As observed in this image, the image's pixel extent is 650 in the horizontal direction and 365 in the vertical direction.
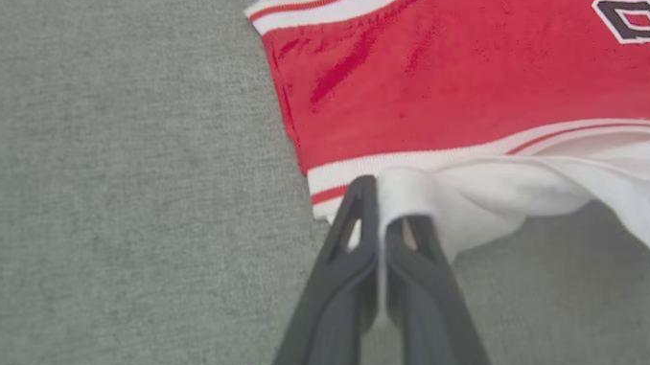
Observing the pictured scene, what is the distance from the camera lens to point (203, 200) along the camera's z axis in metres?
0.176

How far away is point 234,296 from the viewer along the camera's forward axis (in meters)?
0.163

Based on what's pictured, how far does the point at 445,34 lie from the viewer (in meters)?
0.198

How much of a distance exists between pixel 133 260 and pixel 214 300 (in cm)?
3.1

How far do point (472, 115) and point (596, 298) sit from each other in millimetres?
81

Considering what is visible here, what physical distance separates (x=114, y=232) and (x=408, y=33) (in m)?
0.137

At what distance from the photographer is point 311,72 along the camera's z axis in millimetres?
192

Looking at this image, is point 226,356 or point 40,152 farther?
point 40,152

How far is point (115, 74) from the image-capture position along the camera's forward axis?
201 millimetres

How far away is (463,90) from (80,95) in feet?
0.500

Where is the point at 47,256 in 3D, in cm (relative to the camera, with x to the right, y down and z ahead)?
(-9.2, 2.4, 17.2)

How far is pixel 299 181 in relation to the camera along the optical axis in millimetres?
176

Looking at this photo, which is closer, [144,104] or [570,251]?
[570,251]

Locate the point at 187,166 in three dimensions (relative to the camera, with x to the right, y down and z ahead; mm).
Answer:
(-49, -6, 182)

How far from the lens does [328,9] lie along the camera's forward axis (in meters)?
0.206

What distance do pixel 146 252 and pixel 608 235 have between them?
0.164m

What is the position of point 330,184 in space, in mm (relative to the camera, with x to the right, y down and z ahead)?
(2, 0, 170)

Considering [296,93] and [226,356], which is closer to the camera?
[226,356]

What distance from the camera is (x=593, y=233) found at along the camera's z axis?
0.529ft

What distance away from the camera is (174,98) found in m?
0.194
